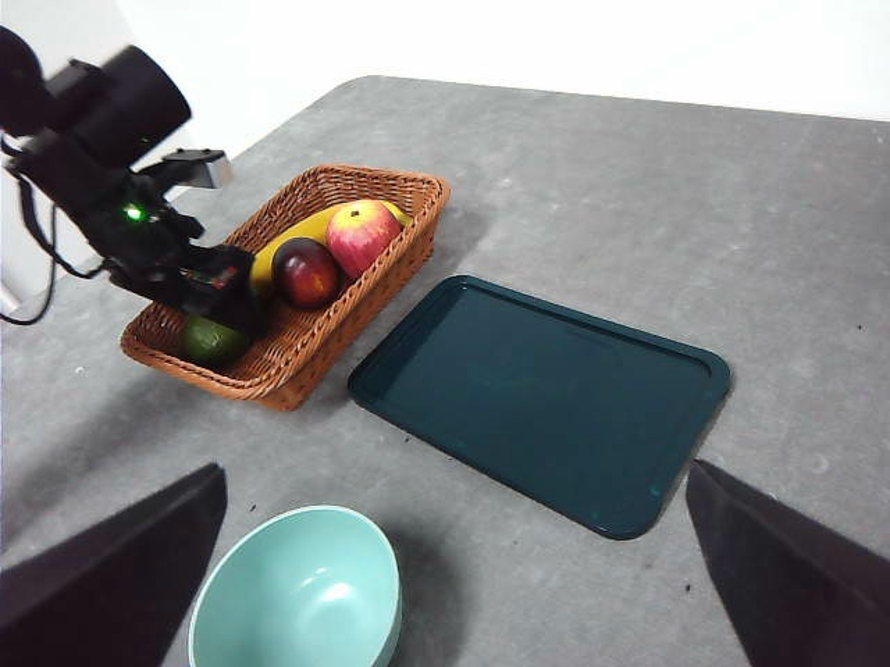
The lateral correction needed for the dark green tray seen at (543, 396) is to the right.
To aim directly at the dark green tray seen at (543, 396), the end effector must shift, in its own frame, down.
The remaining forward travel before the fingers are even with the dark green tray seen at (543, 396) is 0.32 m.
